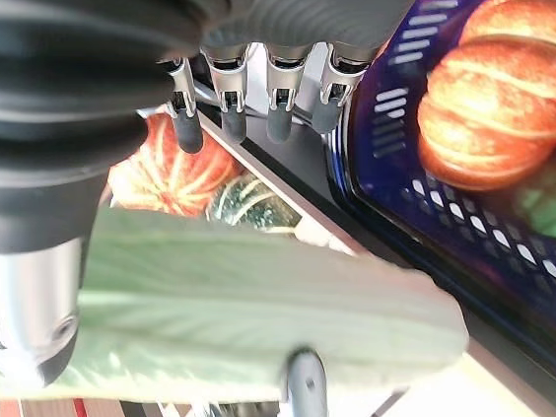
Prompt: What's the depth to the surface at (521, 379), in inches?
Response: 11.1 inches

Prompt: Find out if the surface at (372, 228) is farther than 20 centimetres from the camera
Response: yep

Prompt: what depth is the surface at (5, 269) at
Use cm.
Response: 5.7 centimetres

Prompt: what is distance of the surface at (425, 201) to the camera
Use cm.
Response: 44.4 centimetres

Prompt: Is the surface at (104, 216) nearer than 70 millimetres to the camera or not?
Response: nope

